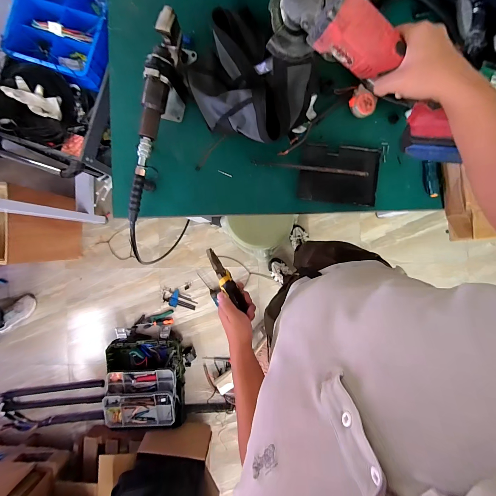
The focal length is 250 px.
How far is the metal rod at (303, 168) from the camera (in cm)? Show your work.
Opposite edges: (252, 162), (369, 174)
True span ~ 30.8 cm
Apparent span = sqrt((369 - 252)**2 + (174 - 162)**2) = 118 px
Depth = focal length * true span / apparent span = 250 * 30.8 / 118 = 65.3 cm
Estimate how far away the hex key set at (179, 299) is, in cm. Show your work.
Opposite edges: (162, 298), (196, 302)
True span ~ 21.3 cm
Apparent span = sqrt((196 - 162)**2 + (302 - 298)**2) = 34 px
Depth = focal length * true span / apparent span = 250 * 21.3 / 34 = 156.6 cm
